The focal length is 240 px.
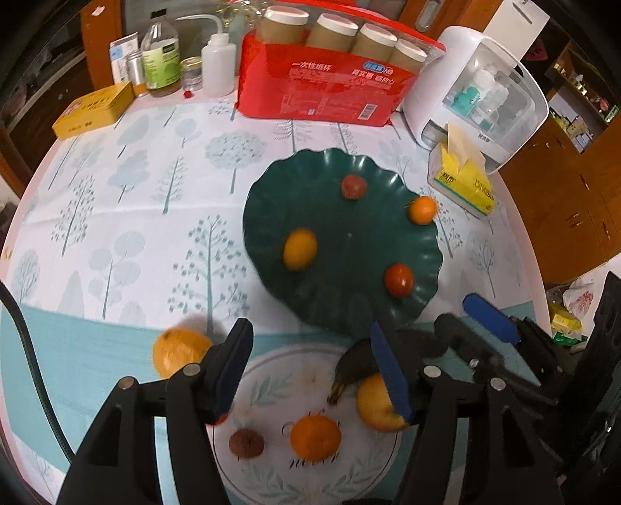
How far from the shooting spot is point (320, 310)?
22.2 centimetres

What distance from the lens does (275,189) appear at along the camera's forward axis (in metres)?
0.263

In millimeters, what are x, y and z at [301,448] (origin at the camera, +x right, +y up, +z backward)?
(-7, -154, -156)

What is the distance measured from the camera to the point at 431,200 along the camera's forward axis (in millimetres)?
270

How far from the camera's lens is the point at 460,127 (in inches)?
12.33

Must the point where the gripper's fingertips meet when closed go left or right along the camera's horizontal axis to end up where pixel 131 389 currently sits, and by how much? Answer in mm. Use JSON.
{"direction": "left", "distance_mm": 63}

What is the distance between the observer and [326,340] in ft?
0.751

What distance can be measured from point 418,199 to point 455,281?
0.130 meters

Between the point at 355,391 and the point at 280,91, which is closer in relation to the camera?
the point at 355,391

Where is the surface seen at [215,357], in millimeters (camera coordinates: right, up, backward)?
(-37, -37, -84)

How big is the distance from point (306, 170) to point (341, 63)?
17.1 centimetres

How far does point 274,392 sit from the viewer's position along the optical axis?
199 mm

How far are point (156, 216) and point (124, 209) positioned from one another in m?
0.055

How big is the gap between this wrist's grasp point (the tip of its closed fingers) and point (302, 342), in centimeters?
10.2

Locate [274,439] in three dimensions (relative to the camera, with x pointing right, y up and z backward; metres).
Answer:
(-0.033, -0.166, -0.180)

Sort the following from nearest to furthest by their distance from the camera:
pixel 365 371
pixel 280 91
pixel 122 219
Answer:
pixel 365 371
pixel 122 219
pixel 280 91

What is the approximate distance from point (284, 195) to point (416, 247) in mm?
177

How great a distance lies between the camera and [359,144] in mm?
358

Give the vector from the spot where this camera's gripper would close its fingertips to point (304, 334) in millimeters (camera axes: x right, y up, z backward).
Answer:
(-4, -34, -96)

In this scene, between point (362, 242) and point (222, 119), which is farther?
point (222, 119)

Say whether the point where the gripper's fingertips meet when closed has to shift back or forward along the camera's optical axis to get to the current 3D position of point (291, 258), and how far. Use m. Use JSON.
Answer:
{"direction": "forward", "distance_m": 0.090}

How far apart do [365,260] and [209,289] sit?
0.561ft

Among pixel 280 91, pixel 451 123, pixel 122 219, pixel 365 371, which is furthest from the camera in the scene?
pixel 451 123

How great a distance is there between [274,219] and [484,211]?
0.372 m

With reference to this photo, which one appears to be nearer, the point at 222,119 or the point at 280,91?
the point at 280,91

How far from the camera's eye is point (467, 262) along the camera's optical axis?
1.039 ft

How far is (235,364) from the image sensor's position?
87 millimetres
